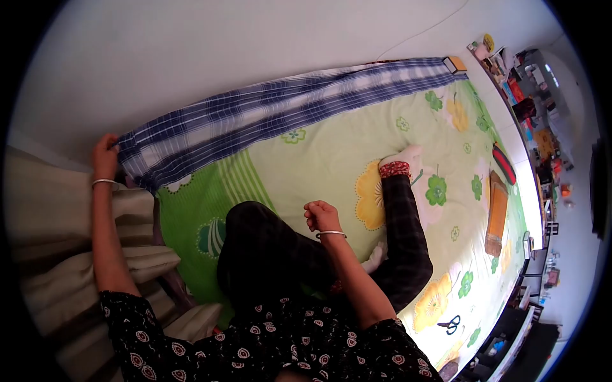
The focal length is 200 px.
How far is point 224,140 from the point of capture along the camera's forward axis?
0.533m

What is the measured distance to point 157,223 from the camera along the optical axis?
0.439m

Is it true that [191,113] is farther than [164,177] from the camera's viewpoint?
No

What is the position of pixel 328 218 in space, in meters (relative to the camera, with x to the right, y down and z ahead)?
(0.050, 0.061, 0.420)

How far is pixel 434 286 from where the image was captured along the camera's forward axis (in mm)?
631

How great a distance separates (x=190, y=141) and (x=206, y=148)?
0.230 ft

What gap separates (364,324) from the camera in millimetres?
309

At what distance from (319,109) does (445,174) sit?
0.638m

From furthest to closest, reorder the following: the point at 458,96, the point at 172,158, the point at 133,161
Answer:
the point at 458,96
the point at 172,158
the point at 133,161

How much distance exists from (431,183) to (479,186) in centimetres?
49.5

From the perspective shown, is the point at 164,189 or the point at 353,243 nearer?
the point at 164,189

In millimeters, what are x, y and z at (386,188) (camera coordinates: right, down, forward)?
(275, -6, 634)

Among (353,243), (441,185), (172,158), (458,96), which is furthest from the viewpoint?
(458,96)

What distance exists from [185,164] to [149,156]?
124mm

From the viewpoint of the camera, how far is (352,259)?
37.7cm

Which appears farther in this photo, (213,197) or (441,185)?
(441,185)

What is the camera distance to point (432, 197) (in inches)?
27.49

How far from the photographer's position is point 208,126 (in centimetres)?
43.4

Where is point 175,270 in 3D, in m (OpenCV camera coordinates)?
(-0.384, 0.238, 0.451)

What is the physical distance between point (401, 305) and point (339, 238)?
0.283m

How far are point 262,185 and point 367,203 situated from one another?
0.344 m

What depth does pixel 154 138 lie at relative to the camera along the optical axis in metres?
0.329

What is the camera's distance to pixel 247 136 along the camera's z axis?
0.587 meters
